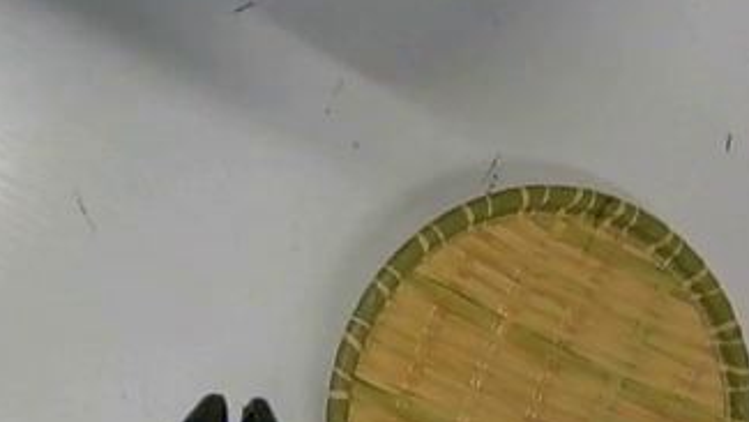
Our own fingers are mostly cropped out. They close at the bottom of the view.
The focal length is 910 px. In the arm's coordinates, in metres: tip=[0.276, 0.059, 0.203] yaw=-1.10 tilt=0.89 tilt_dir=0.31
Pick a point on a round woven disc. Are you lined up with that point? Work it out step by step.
Round woven disc: at (542, 404)
Spot straight below the gripper: (159, 353)
Gap right in the image ~ 0.149 m
Gap up in the image ~ -0.022 m
Image right, in the arm's axes = (cos(yaw), sin(yaw)) = (cos(-1.10), sin(-1.10)) = (0.454, -0.891)
Image up, in the arm's axes = (-sin(yaw), cos(yaw)) = (0.891, 0.454)
Move = gap right * image right + gap up * image up = 0.149 * (0.454, -0.891) + (-0.022) * (0.891, 0.454) = (0.048, -0.143) m
Target = tip + move = (0.276, 0.059) + (0.048, -0.143) = (0.324, -0.084) m
Distance to move = sqrt(0.048**2 + (-0.143)**2) = 0.151 m
Lined up (within 0.02 m)? 0.151 >= 0.02, so no
